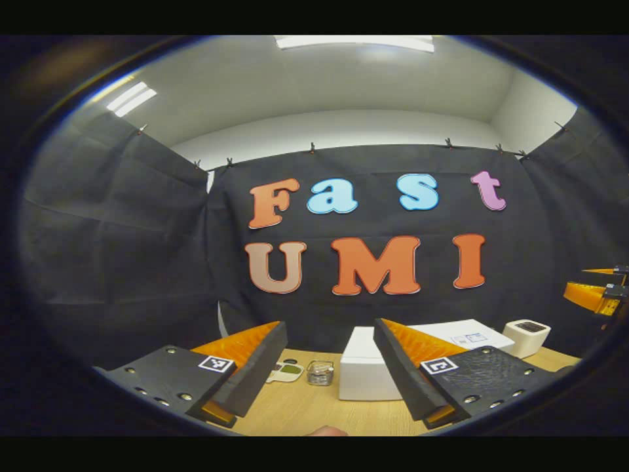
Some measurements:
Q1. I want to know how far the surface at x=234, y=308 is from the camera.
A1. 1015 mm

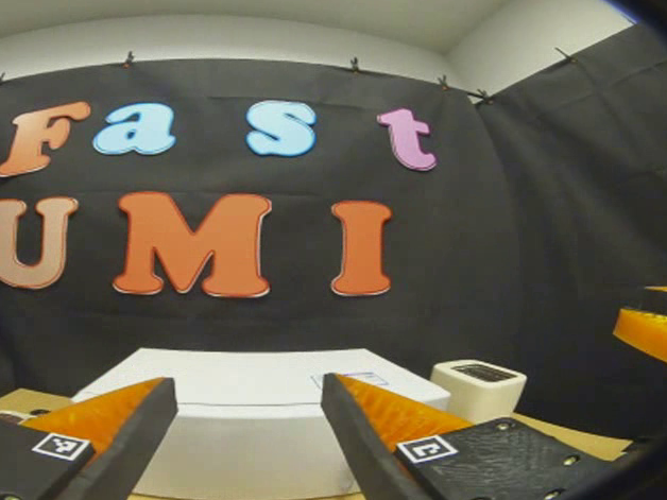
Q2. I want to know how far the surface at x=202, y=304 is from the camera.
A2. 759 mm

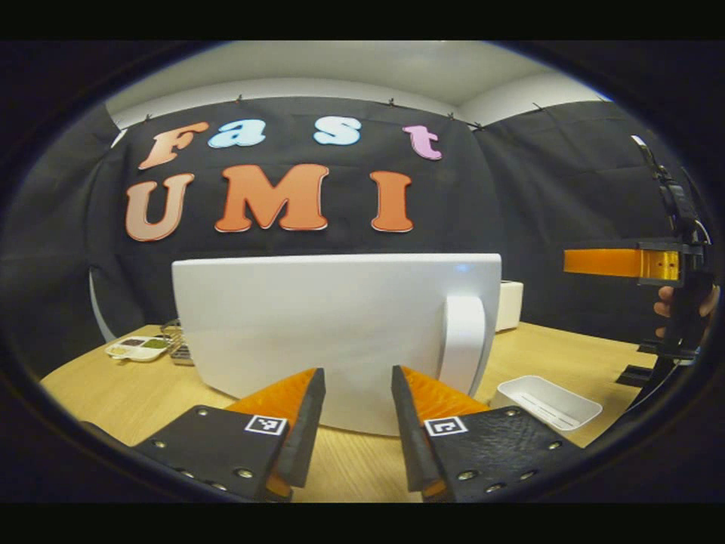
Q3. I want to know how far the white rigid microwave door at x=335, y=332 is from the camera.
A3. 188 mm

